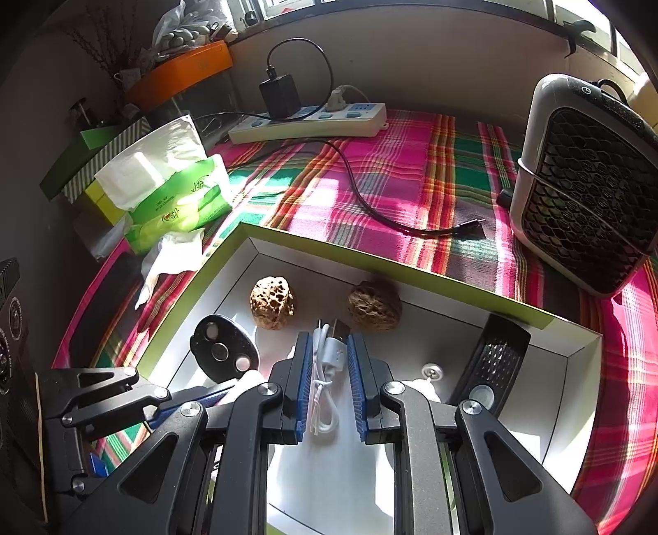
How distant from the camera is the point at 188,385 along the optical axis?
5.52 inches

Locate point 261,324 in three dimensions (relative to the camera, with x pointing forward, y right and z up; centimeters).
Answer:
(13.9, -3.7, -2.7)

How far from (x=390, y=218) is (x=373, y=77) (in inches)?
13.57

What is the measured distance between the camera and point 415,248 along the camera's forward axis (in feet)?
0.549

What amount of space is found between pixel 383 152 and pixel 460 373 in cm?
23.4

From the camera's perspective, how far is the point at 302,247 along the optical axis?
6.10 inches

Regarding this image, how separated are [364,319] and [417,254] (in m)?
0.068

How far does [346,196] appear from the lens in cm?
21.5

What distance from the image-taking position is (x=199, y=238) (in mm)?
211

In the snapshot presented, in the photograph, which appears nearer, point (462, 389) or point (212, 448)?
point (212, 448)

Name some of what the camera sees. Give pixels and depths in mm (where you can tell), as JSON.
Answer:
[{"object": "coiled white USB cable", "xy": [327, 371]}, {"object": "pink-and-green plaid cloth", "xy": [411, 173], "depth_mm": 222}]

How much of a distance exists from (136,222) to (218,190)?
109 millimetres

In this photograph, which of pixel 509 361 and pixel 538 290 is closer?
pixel 509 361

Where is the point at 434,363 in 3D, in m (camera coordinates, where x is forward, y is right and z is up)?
(0.121, 0.057, -0.046)

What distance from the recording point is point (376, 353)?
13.2 centimetres

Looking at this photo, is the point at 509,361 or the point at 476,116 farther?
the point at 476,116

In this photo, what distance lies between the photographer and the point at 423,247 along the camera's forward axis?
166 mm

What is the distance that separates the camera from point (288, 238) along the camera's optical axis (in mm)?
156
